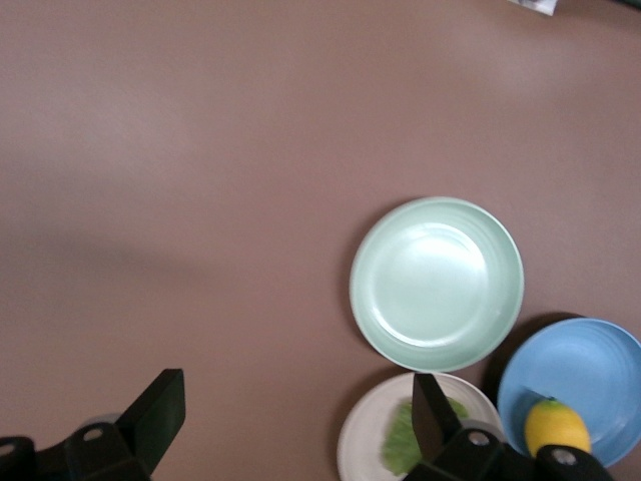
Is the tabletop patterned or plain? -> Plain, with no pattern
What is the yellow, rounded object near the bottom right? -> It is a lemon.
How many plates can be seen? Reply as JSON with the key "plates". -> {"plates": 3}
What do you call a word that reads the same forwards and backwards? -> A word that reads the same both ways is called a palindrome.
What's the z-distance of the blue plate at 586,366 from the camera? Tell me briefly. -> The range from the camera to the blue plate at 586,366 is 0.474 meters.
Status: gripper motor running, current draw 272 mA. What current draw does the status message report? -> 272 mA
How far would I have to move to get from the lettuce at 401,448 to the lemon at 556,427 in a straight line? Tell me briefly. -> The real-world distance between the lettuce at 401,448 and the lemon at 556,427 is approximately 0.175 meters.
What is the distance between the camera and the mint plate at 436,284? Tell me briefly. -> In this image, the depth of the mint plate at 436,284 is roughly 0.452 meters.
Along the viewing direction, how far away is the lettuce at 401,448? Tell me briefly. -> The lettuce at 401,448 has a depth from the camera of 0.463 meters.
